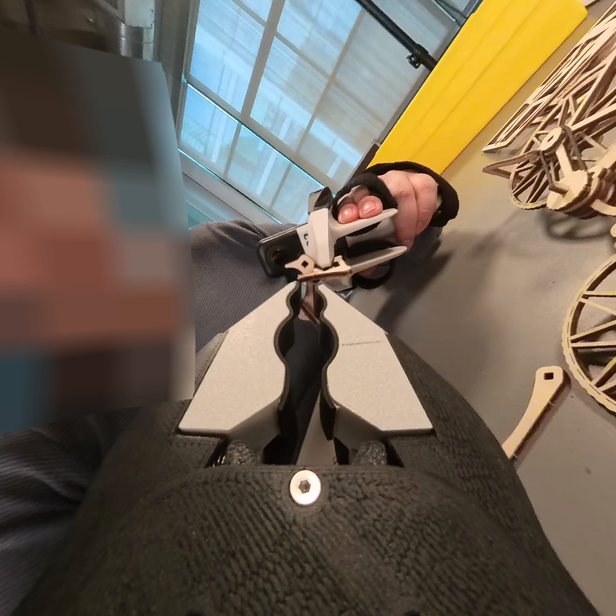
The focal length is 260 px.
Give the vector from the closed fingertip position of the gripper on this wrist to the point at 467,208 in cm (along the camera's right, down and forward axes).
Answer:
(15.9, -8.5, 10.3)

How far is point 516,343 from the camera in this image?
124mm

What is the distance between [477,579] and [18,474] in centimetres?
30.5

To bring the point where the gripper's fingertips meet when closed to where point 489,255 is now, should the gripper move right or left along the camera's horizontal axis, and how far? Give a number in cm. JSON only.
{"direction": "right", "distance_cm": 12.8}

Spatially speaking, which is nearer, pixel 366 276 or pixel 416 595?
pixel 416 595

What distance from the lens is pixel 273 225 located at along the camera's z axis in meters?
0.453

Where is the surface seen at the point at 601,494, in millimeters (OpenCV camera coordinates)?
(84, 53, 74)

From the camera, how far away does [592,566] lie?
6.8cm

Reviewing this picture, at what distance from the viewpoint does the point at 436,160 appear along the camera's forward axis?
400 mm

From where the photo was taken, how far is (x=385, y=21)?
0.684 meters

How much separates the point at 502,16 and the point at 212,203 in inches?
132.16

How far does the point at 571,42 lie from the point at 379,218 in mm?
343

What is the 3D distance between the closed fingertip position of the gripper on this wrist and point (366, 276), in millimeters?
97

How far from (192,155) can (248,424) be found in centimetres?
392.3

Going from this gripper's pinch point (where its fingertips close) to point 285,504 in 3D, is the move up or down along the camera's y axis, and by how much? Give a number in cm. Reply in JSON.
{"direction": "down", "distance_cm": 5.0}

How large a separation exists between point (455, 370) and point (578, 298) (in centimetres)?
6.4

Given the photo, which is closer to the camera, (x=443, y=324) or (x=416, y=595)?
(x=416, y=595)

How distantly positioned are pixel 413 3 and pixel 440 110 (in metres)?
2.470

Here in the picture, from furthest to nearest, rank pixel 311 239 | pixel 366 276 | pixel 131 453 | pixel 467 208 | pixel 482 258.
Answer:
1. pixel 467 208
2. pixel 366 276
3. pixel 482 258
4. pixel 311 239
5. pixel 131 453

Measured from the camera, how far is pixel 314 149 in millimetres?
2721

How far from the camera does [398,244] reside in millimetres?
218

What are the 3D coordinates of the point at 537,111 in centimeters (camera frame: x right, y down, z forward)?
(19.6, -16.7, 22.1)

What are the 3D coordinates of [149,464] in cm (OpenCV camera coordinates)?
(-3.5, 3.5, 5.8)

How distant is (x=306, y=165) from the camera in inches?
112.55

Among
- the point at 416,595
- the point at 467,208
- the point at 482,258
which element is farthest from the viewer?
the point at 467,208

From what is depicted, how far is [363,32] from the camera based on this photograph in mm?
2027

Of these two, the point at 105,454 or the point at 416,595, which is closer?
the point at 416,595
